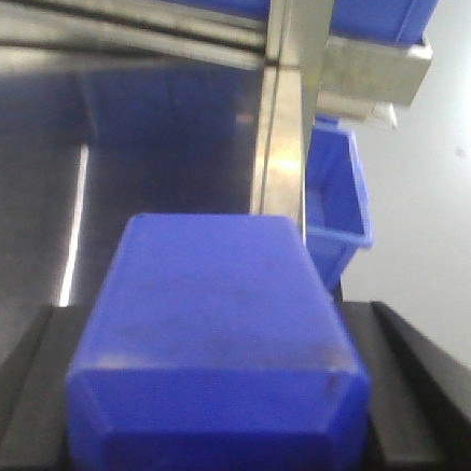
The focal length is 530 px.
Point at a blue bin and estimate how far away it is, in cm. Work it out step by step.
Location: (216, 362)
Opposite edges: (80, 342), (350, 342)
Size in the image = 350 - 80 = 270 px
Real size ≈ 3.8 cm
Depth = focal length * real size / size in the image = 530 * 3.8 / 270 = 7.5 cm
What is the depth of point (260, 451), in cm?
6.8
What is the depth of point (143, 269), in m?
0.096
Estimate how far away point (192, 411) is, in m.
0.068
